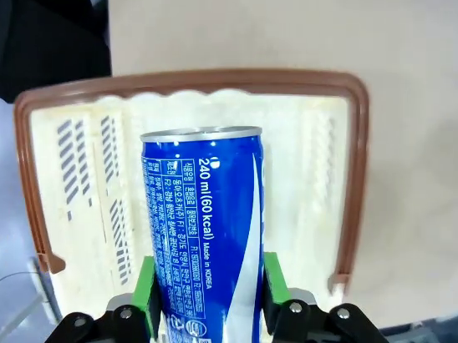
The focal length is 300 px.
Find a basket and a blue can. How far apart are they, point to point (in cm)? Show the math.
Basket: at (79, 130), depth ≈ 28.6 cm
Blue can: at (201, 171), depth ≈ 10.7 cm
Gap across the image ≈ 14.2 cm
Depth gap = 28.6 − 10.7 = 17.9 cm
Total distance = √(gap across the image² + depth gap²) = √(14.2² + 17.9²) = 22.8 cm
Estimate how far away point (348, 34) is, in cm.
32.2
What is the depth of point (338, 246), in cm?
19.7
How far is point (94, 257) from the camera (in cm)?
31.5
